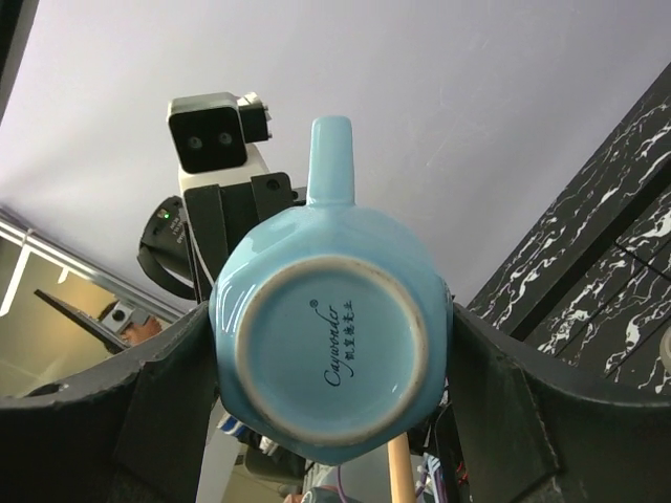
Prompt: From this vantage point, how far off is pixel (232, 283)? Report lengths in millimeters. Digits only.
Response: 107

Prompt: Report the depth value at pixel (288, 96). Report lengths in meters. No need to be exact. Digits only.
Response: 0.70

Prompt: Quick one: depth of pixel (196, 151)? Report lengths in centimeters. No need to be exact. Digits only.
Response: 25

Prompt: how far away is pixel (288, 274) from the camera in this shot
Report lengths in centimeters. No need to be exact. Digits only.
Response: 10

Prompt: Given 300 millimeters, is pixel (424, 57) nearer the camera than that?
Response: No.

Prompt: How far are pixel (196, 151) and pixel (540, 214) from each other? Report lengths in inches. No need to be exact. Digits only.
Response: 26

